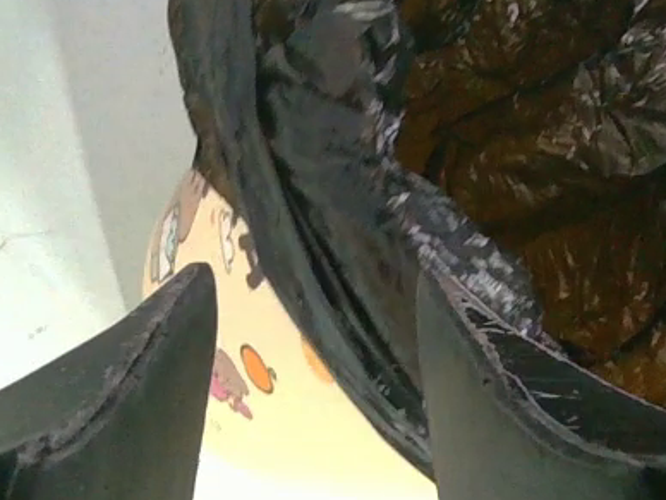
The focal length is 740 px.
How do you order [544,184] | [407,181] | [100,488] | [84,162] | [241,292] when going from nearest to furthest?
[100,488], [407,181], [241,292], [544,184], [84,162]

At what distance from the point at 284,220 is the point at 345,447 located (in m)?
0.104

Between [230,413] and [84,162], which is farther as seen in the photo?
[84,162]

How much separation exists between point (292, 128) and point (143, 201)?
0.783 ft

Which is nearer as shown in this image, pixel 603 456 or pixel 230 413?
pixel 603 456

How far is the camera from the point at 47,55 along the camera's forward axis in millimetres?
407

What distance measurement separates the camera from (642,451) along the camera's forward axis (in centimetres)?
6.2

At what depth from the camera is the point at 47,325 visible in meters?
0.368

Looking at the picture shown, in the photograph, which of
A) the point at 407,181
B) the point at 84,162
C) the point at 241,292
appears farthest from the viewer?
the point at 84,162

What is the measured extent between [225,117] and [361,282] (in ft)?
0.224

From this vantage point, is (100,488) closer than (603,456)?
No

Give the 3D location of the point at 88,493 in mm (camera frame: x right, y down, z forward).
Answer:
(-23, 23, 71)

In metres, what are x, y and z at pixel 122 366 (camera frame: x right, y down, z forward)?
(-0.026, 0.014, 0.093)

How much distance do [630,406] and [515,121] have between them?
27.1 cm

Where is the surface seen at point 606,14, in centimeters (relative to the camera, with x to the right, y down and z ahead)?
(11.8, -10.1, 31.2)

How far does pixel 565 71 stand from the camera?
32.9 cm

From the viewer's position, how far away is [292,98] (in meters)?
0.195

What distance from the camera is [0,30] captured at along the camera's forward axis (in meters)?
0.397

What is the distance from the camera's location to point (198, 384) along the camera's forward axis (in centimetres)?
13.0

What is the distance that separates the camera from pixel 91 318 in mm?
380

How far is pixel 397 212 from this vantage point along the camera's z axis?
18.1 centimetres

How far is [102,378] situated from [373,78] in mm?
118

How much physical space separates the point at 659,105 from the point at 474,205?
97 millimetres
